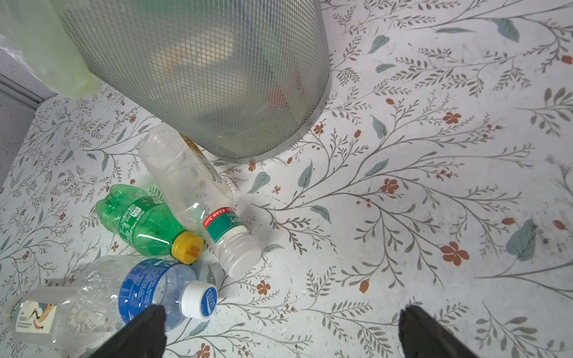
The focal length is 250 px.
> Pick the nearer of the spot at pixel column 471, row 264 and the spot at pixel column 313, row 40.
the spot at pixel column 471, row 264
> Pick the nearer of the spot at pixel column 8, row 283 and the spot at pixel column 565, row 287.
the spot at pixel column 565, row 287
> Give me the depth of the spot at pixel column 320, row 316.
22.9 centimeters
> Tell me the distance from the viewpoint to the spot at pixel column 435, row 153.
24.5 centimeters
